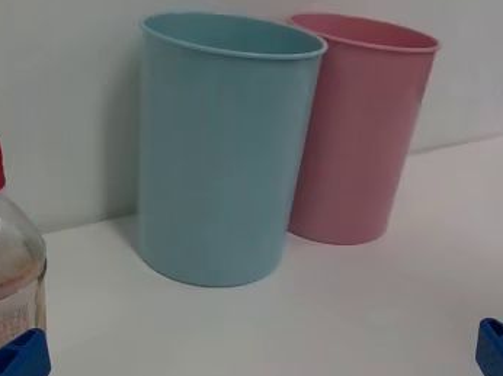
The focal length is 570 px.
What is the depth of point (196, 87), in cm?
45.3
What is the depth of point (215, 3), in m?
0.580
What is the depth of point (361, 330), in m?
0.500
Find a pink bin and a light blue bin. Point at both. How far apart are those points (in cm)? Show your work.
Pink bin: pixel (368, 97), depth ≈ 56.1 cm
Light blue bin: pixel (223, 124), depth ≈ 46.4 cm
Difference across the image ≈ 13.9 cm
Depth difference = 56.1 - 46.4 = 9.7 cm
Straight-line distance = √(difference across the image² + depth difference²) = √(13.9² + 9.7²) = 16.9 cm
